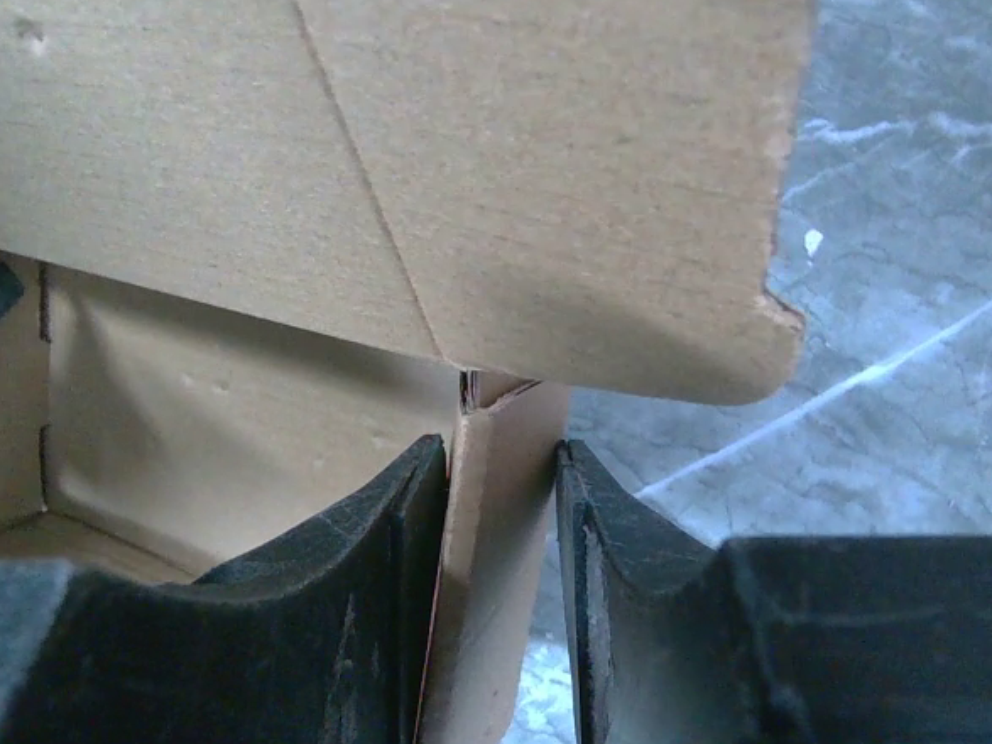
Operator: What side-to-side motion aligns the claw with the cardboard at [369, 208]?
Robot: Should be 1.9 cm left.
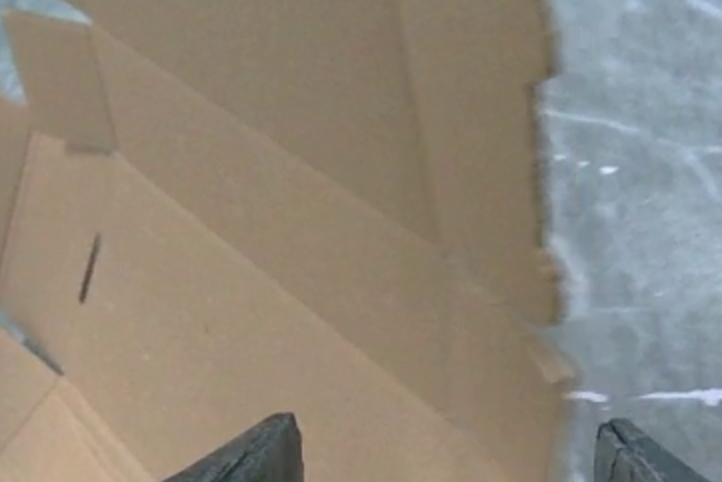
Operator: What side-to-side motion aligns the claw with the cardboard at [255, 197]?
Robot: Should be 6.1 cm left.
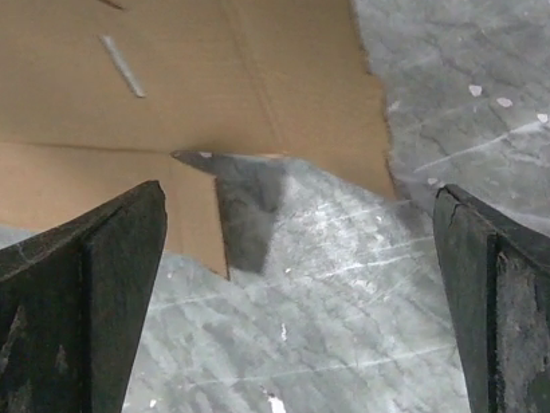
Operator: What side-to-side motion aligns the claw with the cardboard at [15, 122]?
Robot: Should be 14.1 cm left.
